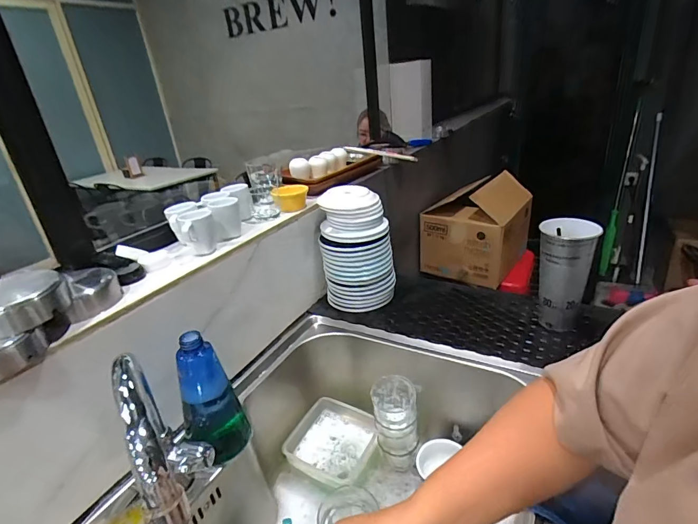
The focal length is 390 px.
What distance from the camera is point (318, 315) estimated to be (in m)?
0.782

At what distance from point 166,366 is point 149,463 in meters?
0.322

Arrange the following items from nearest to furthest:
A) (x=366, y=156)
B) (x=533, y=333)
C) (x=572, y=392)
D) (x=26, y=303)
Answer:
(x=572, y=392), (x=26, y=303), (x=533, y=333), (x=366, y=156)

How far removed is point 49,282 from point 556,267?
0.682 m

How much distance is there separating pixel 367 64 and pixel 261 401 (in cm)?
92.0

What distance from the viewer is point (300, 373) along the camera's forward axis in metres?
0.750

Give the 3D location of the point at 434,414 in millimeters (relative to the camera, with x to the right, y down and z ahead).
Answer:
(158, 283, 726)

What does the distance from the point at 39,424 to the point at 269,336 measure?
351 mm

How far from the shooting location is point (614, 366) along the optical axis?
338 millimetres

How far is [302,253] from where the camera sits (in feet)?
2.568

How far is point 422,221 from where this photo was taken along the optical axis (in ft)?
4.090

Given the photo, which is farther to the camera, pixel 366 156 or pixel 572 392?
pixel 366 156

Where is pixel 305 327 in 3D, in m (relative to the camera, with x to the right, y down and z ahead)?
(-0.085, 0.127, 0.762)

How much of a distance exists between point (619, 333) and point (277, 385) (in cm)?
56.2

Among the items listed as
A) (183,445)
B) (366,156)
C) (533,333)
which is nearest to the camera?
(183,445)

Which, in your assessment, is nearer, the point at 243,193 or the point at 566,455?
the point at 566,455

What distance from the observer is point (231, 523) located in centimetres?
58.2

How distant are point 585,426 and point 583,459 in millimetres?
44

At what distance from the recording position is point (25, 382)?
396 millimetres

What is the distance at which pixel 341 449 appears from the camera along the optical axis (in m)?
0.700

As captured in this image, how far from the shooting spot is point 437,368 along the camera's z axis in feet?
2.233

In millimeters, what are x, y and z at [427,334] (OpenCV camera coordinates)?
(138, 126, 684)

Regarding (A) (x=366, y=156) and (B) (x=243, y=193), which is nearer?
(B) (x=243, y=193)
